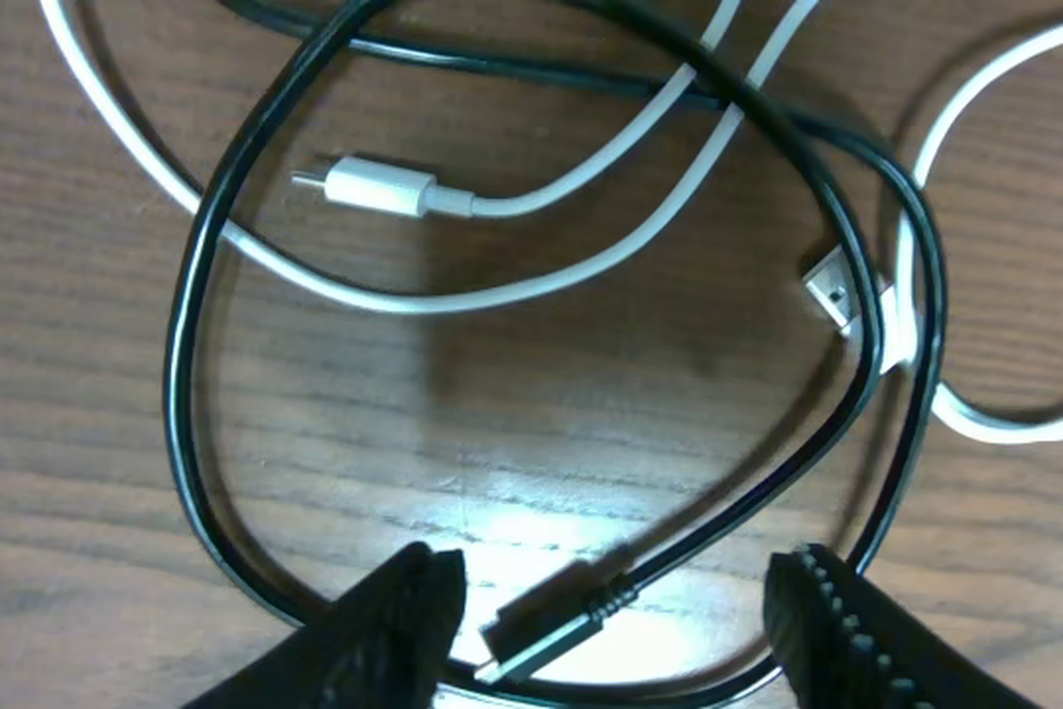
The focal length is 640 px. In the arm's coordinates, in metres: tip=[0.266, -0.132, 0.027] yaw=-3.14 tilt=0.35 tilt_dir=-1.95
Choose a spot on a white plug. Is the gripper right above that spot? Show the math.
White plug: pixel (361, 184)
Where the gripper would land: (587, 493)
Offset right in the picture ≈ -0.041 m
Offset up in the picture ≈ 0.060 m
Picture right, in the arm's axes = (cos(yaw), sin(yaw)) = (cos(-3.14), sin(-3.14)) = (-1.000, -0.002)
Picture up, in the arm's axes = (-sin(yaw), cos(yaw)) = (0.002, -1.000)
Move = offset right × picture right + offset up × picture up = -0.041 × (-1.000, -0.002) + 0.060 × (0.002, -1.000) = (0.041, -0.060) m
New position = tip + move = (0.266, -0.132) + (0.041, -0.060) = (0.307, -0.192) m
Length of the move = √(0.041² + (-0.060)²) = 0.073 m
Lined up (within 0.02 m)? 0.073 ≥ 0.02, so no
